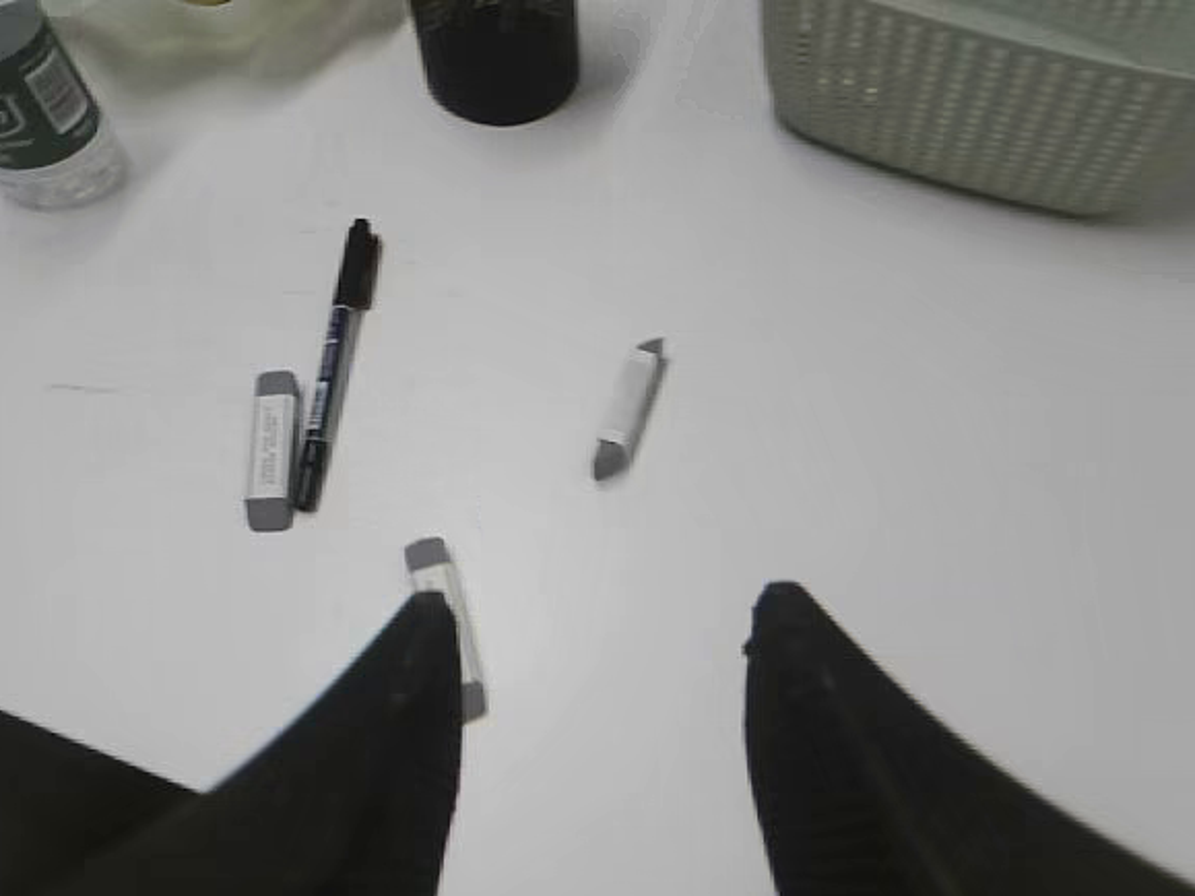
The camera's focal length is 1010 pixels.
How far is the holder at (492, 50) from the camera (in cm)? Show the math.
True span ≈ 7.1 cm
Opposite edges: (422, 64), (578, 64)
Span in pixels = 578 - 422 = 156 px
Distance from the camera = focal length · true span / span in pixels = 1010 · 7.1 / 156 = 46.0 cm
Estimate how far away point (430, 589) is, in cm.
35.0
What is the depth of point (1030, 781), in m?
0.325
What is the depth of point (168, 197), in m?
0.441
